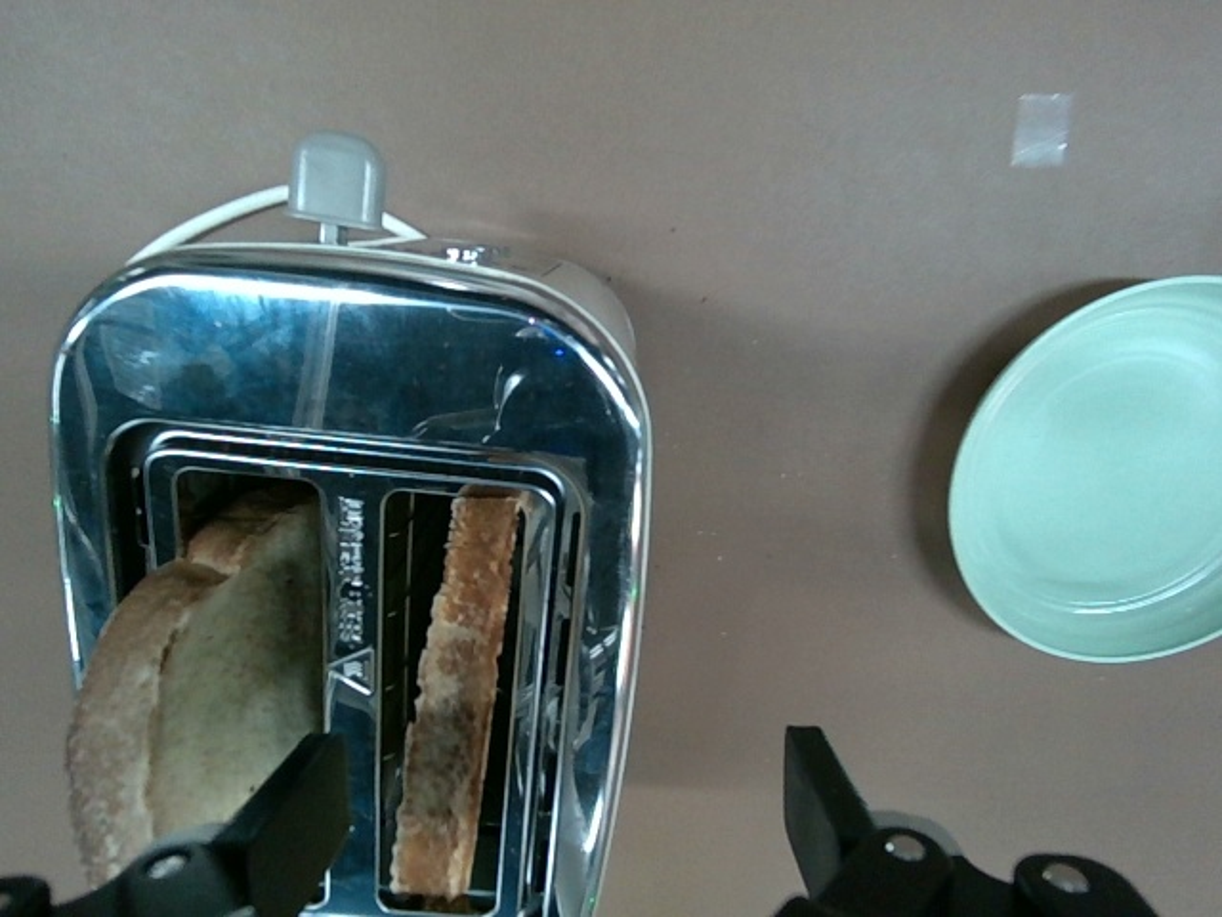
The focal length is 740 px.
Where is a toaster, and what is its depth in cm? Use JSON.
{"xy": [396, 373], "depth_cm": 17.3}
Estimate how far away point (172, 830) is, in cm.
16.7
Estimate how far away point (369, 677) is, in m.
0.20
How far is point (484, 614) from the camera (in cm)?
19.1
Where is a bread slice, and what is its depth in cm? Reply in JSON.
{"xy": [447, 736], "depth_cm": 19.5}
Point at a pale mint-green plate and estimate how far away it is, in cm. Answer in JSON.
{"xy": [1089, 467], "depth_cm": 37.2}
